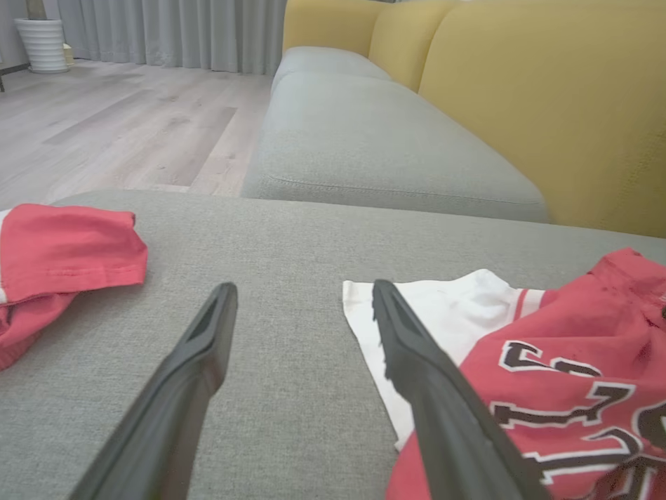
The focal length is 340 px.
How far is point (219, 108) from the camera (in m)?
2.166
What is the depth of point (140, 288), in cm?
26.3
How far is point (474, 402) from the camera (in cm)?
6.5
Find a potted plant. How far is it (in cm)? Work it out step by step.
Position in the image: (38, 30)
Edges: (20, 37), (61, 30)
Apparent span = sqrt((61 - 20)^2 + (37 - 30)^2) = 42 px
Actual span: about 30.2 cm
Depth = focal length * actual span / apparent span = 340 * 30.2 / 42 = 244.5 cm
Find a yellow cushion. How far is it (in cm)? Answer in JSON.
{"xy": [597, 83], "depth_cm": 58.0}
